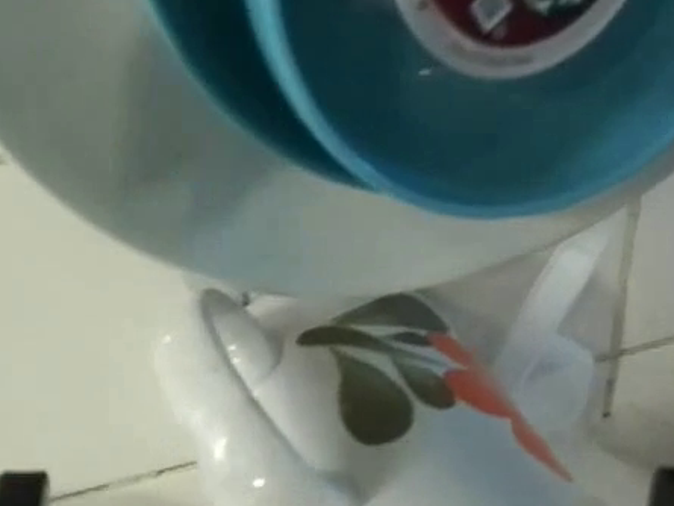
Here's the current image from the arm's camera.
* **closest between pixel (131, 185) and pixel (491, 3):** Pixel (491, 3).
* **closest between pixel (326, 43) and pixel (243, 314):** Pixel (326, 43).
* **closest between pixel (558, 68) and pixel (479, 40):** Pixel (479, 40).
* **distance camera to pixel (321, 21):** 203 mm.
